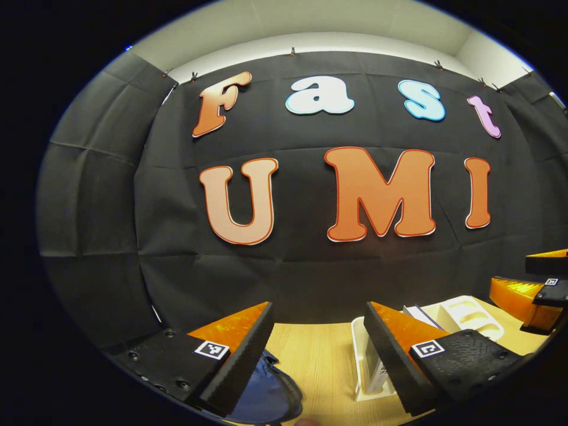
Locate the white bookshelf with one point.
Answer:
(459,313)

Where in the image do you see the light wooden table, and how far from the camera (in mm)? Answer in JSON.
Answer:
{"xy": [323, 361], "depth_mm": 395}

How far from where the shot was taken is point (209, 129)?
2.102ft

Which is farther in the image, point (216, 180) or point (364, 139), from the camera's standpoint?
point (216, 180)

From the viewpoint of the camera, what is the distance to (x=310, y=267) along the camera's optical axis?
0.606 meters

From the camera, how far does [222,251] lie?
0.690 meters

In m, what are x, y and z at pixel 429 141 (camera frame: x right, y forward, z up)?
(0.457, 0.441, 0.276)

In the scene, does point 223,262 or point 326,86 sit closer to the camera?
point 326,86

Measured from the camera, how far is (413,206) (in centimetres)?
48.8

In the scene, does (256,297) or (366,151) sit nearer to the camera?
(366,151)

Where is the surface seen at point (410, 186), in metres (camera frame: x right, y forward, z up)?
(0.383, 0.483, 0.098)

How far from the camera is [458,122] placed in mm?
354

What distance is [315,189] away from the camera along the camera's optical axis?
56.3cm

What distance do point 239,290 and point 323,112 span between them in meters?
0.792

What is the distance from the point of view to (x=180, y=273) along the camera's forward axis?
2.255 feet

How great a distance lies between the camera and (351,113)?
0.512 m

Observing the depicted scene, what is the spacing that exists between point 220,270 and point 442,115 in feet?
3.468

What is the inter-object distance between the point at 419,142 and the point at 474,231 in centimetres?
39.1

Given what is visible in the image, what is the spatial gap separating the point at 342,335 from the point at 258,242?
0.488 metres

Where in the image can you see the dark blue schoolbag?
(264, 393)
